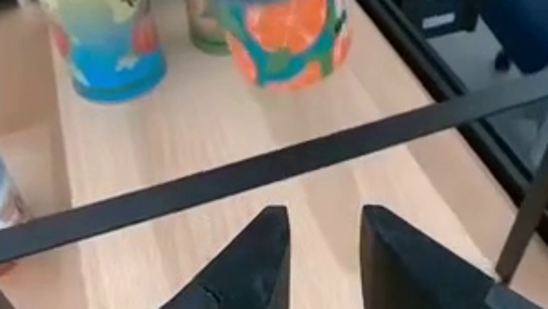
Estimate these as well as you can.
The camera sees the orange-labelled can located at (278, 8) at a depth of 26 cm.
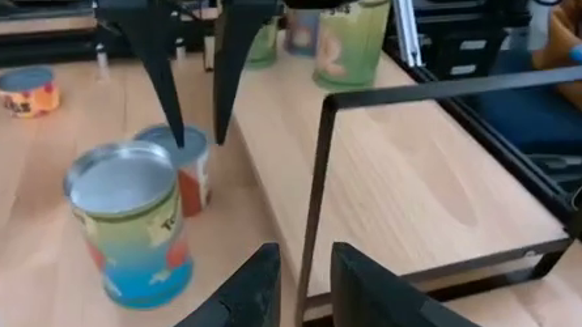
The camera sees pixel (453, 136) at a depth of 40 cm.
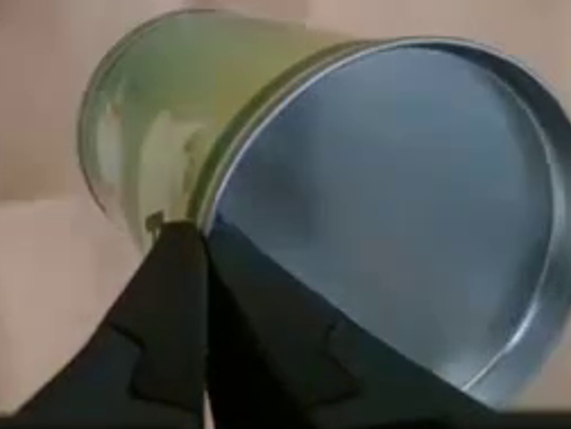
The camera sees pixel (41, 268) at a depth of 28 cm.
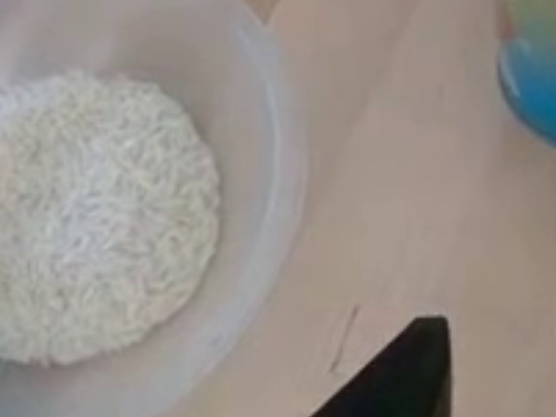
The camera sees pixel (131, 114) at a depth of 31 cm.
